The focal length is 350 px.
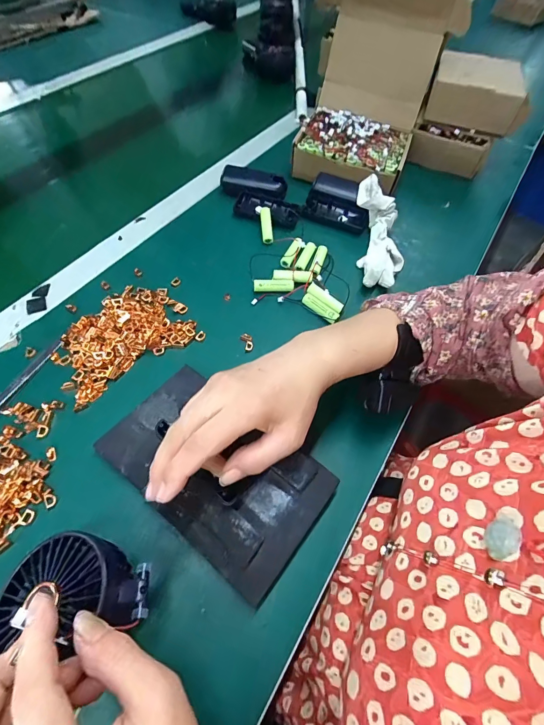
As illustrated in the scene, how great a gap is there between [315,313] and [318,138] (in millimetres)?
296

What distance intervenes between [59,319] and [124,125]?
5.194ft

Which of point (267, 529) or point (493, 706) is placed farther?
point (267, 529)

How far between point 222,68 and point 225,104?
0.561ft

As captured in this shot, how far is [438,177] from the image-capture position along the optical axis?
58.3 centimetres

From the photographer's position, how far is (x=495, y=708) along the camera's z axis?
0.164 meters

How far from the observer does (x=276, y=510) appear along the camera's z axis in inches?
11.54

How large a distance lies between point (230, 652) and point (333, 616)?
0.333ft

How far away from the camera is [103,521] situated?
0.296 metres

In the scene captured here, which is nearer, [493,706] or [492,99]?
[493,706]

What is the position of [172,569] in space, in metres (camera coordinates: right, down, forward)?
(-0.079, 0.164, 0.280)

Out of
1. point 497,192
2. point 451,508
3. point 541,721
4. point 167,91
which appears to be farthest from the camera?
point 167,91

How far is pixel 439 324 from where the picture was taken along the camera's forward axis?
12.89 inches

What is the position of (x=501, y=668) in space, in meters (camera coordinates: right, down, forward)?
(0.114, 0.152, 0.176)

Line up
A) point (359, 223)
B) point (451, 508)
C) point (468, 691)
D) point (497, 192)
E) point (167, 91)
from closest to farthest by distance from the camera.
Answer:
1. point (468, 691)
2. point (451, 508)
3. point (359, 223)
4. point (497, 192)
5. point (167, 91)

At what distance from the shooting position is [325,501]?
0.301m

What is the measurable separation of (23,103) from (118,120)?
0.988 meters

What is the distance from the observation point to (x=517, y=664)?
6.84 inches

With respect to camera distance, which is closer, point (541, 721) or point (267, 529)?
point (541, 721)

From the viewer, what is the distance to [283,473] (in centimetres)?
30.1

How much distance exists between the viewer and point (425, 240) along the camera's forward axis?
0.539 meters

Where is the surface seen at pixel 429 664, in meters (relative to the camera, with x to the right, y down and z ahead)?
(0.088, 0.169, 0.198)

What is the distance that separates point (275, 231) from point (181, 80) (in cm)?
118.6
